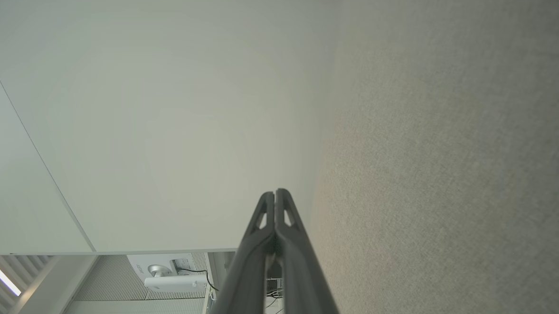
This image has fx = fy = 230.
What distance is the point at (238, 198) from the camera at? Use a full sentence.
Looking through the camera, the point at (238, 198) is about 0.840 metres away.
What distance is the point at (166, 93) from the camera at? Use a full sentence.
Looking through the camera, the point at (166, 93) is about 0.652 metres away.
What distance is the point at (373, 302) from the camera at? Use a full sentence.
Looking through the camera, the point at (373, 302) is about 0.250 metres away.
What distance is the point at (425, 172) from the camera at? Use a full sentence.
Looking through the camera, the point at (425, 172) is about 0.172 metres away.
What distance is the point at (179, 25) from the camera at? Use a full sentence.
Looking through the camera, the point at (179, 25) is about 0.585 metres away.
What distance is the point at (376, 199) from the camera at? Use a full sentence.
Looking through the camera, the point at (376, 199) is about 0.244 metres away.
